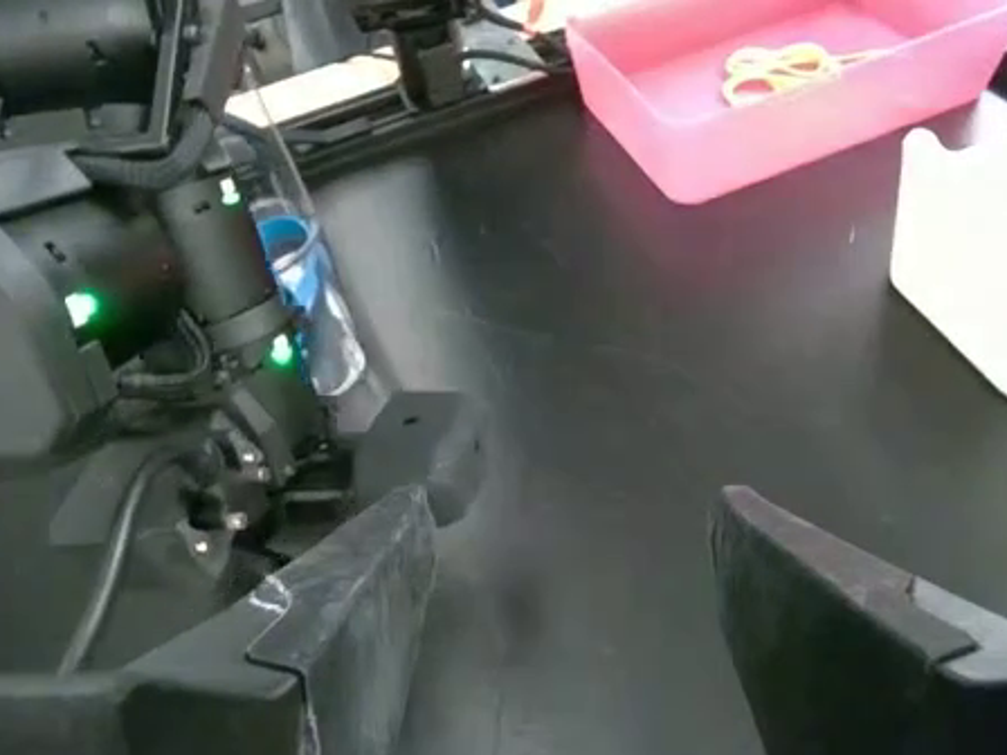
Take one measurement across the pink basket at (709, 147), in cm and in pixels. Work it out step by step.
Real size: about 25.9 cm
Opposite edges: (585, 102), (967, 102)
Apparent size = 967 - 585 = 382 px
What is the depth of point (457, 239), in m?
0.501
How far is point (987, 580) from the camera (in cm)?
30.0
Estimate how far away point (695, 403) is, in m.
0.381
